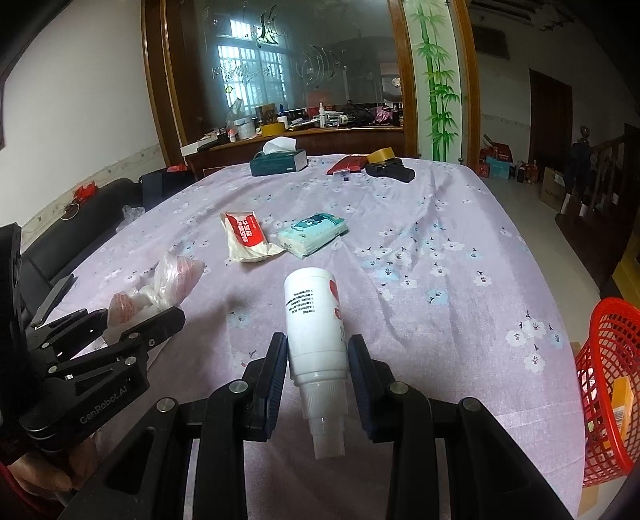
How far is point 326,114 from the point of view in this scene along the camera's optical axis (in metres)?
0.841

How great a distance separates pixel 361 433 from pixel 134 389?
0.130 metres

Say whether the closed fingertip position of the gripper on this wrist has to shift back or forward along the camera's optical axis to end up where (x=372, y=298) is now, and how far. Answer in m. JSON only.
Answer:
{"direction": "forward", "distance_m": 0.086}

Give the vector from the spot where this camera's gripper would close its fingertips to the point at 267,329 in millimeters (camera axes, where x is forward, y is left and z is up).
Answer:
(77, 42, -9)

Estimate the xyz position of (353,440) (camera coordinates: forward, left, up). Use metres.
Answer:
(0.122, -0.023, -0.097)

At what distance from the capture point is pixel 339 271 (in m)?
0.255

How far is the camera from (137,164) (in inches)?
49.88

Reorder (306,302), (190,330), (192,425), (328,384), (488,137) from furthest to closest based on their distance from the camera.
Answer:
1. (488,137)
2. (190,330)
3. (306,302)
4. (328,384)
5. (192,425)

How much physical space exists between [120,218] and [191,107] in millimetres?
778

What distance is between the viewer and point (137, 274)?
0.315 metres

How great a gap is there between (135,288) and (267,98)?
1.167 meters

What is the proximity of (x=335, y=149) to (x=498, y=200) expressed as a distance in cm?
242.8

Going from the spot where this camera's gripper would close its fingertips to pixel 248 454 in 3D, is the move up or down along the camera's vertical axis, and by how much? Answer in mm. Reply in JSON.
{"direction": "down", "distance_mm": 73}

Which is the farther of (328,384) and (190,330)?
(190,330)

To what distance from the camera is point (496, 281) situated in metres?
0.202

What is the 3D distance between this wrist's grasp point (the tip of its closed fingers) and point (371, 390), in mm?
55

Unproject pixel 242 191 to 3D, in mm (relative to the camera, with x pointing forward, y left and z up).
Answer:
(525, 168, 197)

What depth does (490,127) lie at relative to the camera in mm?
2677

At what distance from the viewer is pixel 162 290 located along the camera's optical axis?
153 mm

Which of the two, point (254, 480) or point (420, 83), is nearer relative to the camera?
point (254, 480)

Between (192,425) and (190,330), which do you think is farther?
(190,330)

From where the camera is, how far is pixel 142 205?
1.130 m

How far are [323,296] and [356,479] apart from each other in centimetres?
10.7

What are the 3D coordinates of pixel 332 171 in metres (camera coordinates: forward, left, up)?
(0.560, -0.041, 0.255)

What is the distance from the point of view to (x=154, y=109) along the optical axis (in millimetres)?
1064

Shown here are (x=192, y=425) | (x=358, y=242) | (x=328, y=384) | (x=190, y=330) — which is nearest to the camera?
(x=192, y=425)

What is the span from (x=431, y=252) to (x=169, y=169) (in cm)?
151.3
